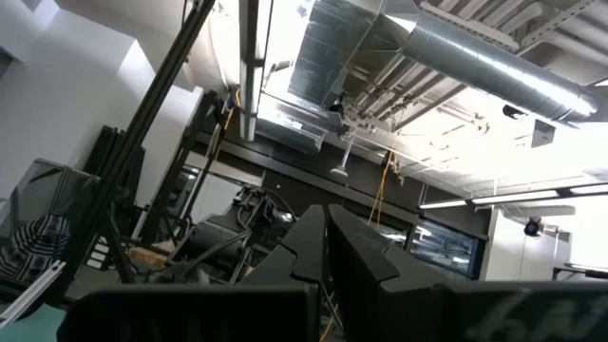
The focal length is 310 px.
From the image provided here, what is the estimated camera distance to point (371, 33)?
2.129m

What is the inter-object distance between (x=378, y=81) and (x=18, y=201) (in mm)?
3084

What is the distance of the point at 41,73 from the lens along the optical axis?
3515 mm

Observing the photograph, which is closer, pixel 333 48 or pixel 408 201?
pixel 333 48

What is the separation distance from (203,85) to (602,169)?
4.871m

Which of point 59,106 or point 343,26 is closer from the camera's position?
point 343,26

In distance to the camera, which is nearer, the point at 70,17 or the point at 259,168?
the point at 70,17

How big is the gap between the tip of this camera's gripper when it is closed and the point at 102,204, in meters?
0.758

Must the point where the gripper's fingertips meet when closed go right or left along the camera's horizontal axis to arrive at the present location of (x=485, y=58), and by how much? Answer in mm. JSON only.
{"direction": "right", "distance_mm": 1152}

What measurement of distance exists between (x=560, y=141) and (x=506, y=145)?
507 millimetres

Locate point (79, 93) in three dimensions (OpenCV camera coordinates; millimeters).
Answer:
(-2598, -867, 3544)

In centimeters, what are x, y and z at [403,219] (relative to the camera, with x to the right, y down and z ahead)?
(170.1, 87.4, 517.7)

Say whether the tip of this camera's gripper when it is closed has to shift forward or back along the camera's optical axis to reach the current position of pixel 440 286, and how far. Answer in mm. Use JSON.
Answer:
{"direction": "back", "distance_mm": 71}

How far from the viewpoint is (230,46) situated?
11.429 feet

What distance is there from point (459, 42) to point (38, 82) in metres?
4.323

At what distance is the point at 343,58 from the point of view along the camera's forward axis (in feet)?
8.353

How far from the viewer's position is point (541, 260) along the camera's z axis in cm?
488.5

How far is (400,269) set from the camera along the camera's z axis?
6.2cm

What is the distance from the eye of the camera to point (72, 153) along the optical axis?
3404 mm

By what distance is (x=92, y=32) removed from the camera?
3703 mm

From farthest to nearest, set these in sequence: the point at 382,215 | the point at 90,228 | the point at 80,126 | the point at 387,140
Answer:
the point at 382,215 > the point at 387,140 > the point at 80,126 > the point at 90,228

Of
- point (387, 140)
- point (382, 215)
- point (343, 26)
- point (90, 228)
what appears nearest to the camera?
point (90, 228)

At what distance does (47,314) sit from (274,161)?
14.831 feet

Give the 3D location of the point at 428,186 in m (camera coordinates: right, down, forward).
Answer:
(2.209, 0.325, 5.353)

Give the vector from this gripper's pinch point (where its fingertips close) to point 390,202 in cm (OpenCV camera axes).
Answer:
(148.9, 56.9, 509.6)

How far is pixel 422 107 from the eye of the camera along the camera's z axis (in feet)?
11.254

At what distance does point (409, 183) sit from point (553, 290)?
5610 mm
